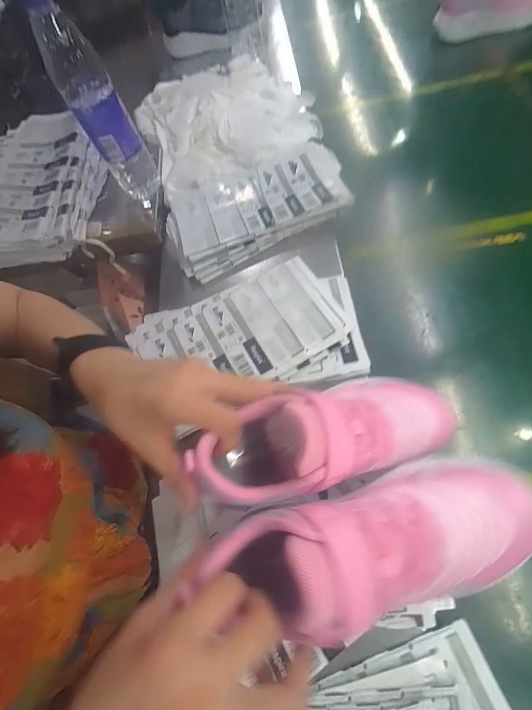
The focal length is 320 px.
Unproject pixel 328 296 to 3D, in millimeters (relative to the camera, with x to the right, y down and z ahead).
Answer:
(85, -73, 432)

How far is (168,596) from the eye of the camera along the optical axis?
18.4 cm

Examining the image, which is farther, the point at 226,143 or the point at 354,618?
the point at 226,143

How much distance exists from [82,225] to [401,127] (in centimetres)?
70.9

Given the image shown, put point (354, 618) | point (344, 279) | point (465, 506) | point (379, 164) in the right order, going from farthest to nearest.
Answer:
point (379, 164), point (344, 279), point (465, 506), point (354, 618)

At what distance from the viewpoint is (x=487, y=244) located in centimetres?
46.9

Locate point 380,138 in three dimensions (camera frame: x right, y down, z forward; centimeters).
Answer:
(27.5, -50.5, 80.8)

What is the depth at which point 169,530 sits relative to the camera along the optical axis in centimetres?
32.3

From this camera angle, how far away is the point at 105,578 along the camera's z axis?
0.856 ft

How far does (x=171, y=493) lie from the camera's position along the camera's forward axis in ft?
1.12

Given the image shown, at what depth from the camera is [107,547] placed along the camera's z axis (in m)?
0.28

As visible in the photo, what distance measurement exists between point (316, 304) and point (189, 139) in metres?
0.42

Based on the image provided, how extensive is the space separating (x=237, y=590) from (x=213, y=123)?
26.22 inches

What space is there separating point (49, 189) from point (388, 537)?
24.39 inches

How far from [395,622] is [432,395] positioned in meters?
0.20

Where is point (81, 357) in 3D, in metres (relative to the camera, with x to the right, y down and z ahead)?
(-0.146, 0.004, 0.267)

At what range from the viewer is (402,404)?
0.859ft

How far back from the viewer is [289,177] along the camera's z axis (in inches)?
21.05

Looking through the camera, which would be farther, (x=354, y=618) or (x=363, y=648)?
(x=363, y=648)

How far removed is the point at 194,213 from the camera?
0.55 metres

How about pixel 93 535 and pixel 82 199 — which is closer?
pixel 93 535

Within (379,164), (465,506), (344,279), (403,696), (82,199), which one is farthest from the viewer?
(379,164)

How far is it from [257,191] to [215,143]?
13.5cm
